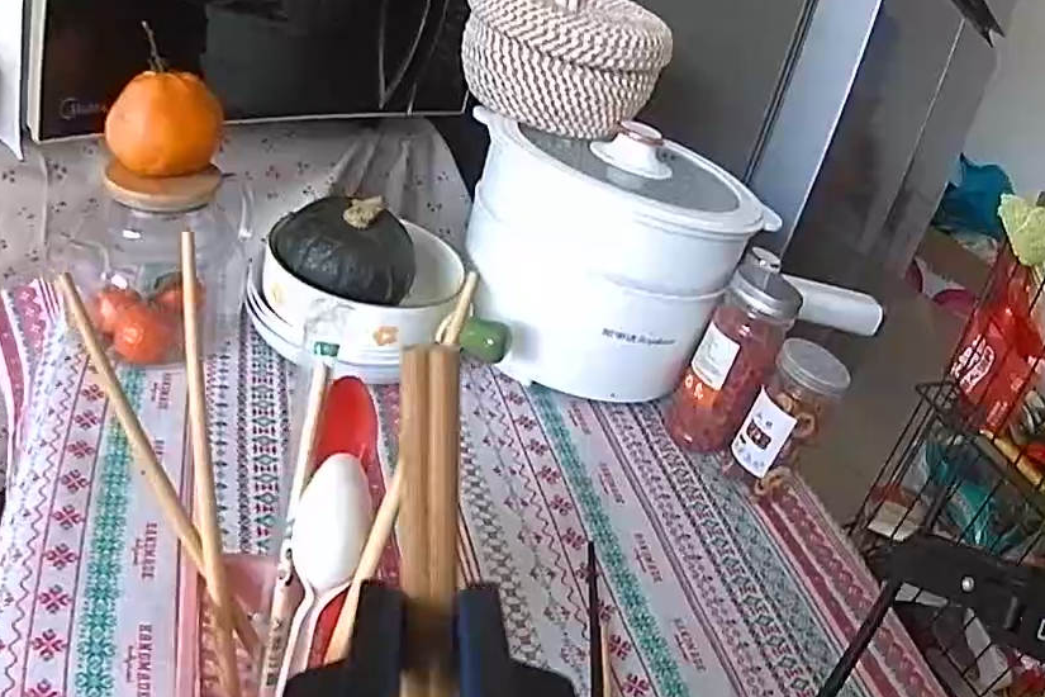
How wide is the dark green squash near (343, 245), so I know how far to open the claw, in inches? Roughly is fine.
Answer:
4 in, roughly.
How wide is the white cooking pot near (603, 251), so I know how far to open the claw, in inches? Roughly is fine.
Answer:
8 in, roughly.
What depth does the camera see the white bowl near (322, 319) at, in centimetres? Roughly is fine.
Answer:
Looks like 52 cm.
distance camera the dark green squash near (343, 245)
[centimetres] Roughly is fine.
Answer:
The dark green squash near (343, 245) sits about 52 cm away.
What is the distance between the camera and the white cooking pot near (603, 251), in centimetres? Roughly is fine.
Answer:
Maybe 52 cm.
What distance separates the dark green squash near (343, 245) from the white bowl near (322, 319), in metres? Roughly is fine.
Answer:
My estimate is 0.05 m.
